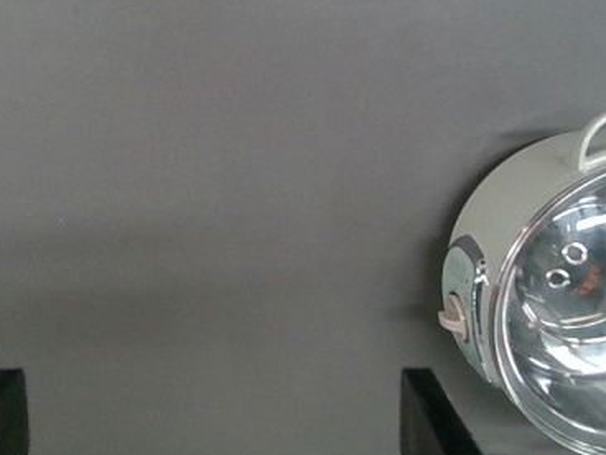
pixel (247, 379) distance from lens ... 64.2 cm
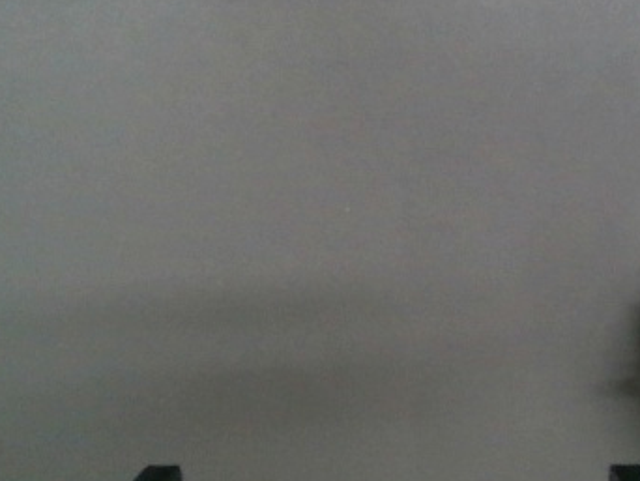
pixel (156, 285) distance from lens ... 62.6 cm
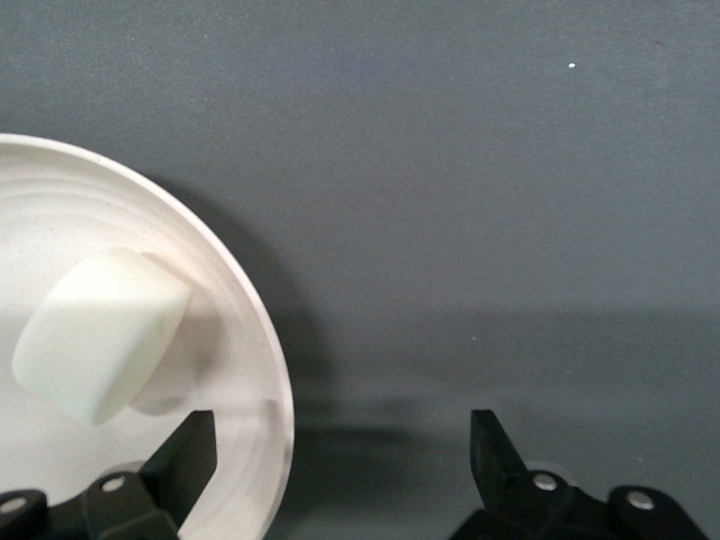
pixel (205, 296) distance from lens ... 16.0 cm
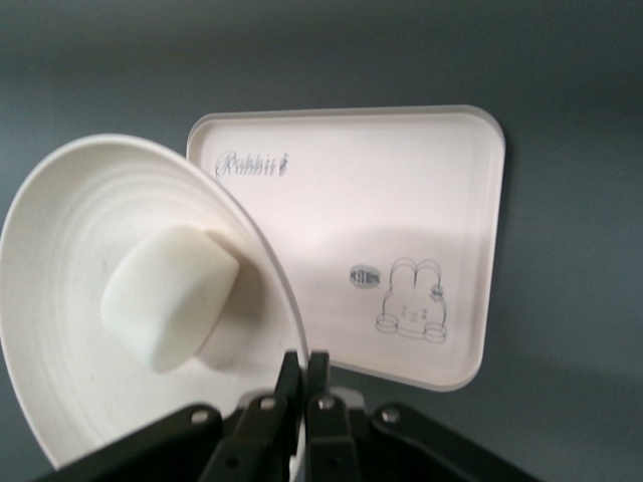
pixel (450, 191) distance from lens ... 30.5 cm
